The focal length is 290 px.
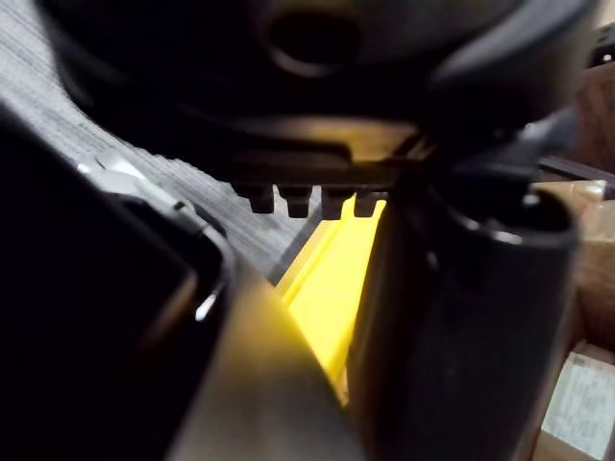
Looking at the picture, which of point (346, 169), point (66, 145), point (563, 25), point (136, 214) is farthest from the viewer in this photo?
point (66, 145)

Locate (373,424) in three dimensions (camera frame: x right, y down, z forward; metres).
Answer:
(0.011, 0.039, 0.063)

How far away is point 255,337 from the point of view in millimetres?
77

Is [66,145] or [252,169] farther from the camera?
[66,145]

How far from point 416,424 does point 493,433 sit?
0.01 m

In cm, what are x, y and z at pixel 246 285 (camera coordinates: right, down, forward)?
(-2.4, 1.3, 9.2)

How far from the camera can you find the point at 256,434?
59 millimetres

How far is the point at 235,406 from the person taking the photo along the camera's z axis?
61 millimetres

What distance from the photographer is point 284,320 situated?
0.09 metres

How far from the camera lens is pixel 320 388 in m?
0.08

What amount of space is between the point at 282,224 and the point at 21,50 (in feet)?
1.86

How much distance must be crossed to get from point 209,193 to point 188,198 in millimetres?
46

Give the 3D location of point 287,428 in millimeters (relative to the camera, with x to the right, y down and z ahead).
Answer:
(-7, 40, 63)

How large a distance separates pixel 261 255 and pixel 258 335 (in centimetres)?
65.9

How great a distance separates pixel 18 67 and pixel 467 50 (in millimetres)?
742

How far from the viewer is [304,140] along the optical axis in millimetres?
51

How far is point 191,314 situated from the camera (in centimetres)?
7.2

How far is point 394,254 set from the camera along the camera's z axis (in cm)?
5.8

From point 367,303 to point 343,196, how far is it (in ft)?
0.12

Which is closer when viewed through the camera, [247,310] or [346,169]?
[346,169]

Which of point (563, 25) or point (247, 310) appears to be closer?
point (563, 25)

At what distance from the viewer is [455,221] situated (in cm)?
4.6

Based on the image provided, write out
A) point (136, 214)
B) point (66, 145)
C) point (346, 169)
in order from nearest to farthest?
point (346, 169)
point (136, 214)
point (66, 145)
